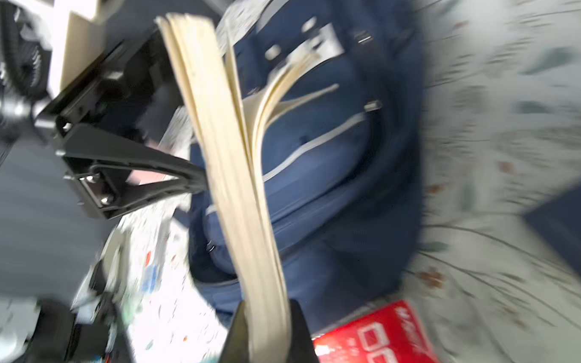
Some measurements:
Of the two, the surface at <370, 137> and the surface at <270, 314>, the farther is the surface at <370, 137>.
The camera sees the surface at <183, 76> at a depth of 2.9in.
The depth of the surface at <77, 145> is 5.8in.
In this image, the depth of the surface at <105, 151> is roughly 6.0in.
Looking through the camera, the surface at <177, 266> is about 18.8in away.
The distance between the lens and the surface at <249, 21> is 24.8in.
The segment joining the surface at <177, 266> and the surface at <249, 21> has a length of 20.0in.
